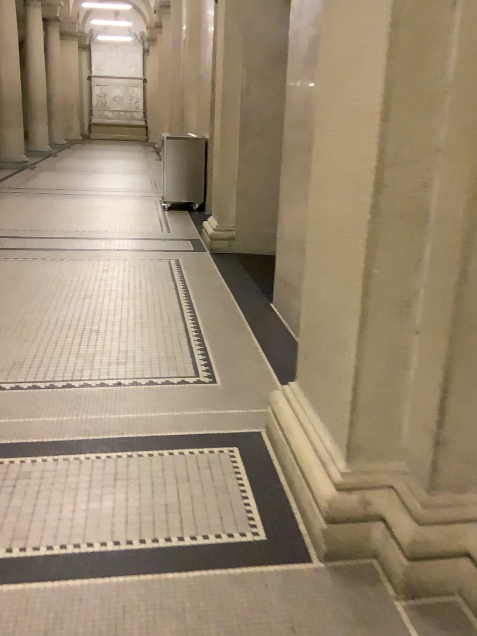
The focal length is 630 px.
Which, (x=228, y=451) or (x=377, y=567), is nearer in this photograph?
(x=377, y=567)

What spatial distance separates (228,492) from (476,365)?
1.01 metres

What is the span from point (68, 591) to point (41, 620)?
0.12 m

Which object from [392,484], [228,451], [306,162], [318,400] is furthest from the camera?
[306,162]

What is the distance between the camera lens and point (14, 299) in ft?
14.3

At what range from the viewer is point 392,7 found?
5.14ft

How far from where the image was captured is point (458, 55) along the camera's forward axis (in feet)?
5.17

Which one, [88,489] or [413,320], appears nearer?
[413,320]

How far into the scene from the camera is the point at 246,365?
340cm

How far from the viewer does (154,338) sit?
373cm

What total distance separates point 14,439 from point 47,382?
0.57 meters

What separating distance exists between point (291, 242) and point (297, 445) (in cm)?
208

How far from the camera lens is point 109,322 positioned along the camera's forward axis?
3945 millimetres

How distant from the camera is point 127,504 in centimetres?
216

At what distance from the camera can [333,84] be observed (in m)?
2.04

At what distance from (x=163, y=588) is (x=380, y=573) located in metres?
0.64

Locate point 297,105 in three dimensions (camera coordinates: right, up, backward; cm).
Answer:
(38, 137, -401)

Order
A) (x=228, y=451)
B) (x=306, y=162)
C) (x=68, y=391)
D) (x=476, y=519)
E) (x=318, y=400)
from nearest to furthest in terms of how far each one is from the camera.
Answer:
(x=476, y=519)
(x=318, y=400)
(x=228, y=451)
(x=68, y=391)
(x=306, y=162)

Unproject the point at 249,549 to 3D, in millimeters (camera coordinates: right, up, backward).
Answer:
(34, -714, -1970)

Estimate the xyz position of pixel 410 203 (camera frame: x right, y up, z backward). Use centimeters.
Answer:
(47, 31, -172)

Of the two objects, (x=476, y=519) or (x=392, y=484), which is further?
(x=392, y=484)

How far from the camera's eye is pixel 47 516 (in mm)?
2074

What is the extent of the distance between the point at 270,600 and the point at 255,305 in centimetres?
279
